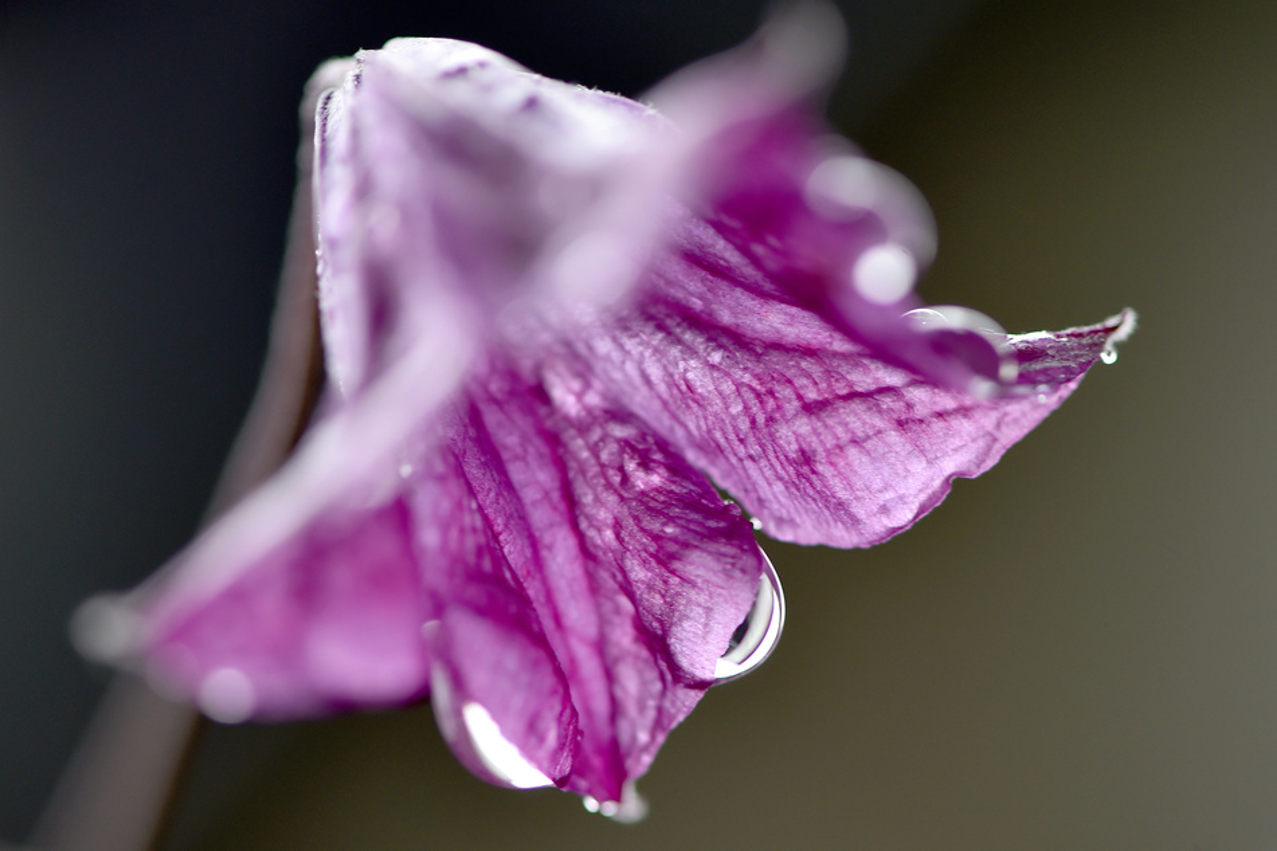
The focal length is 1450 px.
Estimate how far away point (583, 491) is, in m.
0.058
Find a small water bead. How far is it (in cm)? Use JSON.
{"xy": [755, 628], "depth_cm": 6.3}
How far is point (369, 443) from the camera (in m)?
0.042
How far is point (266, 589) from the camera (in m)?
0.041
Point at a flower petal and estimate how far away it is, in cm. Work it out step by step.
Pixel: (814, 397)
Opposite edges: (580, 345), (1019, 438)
Span in the image = √((1019 − 580)² + (438 − 345)²) = 449 px
Actual span ≈ 1.8 cm
Depth = focal length × actual span / span in the image = 1450 × 1.8 / 449 = 5.8 cm
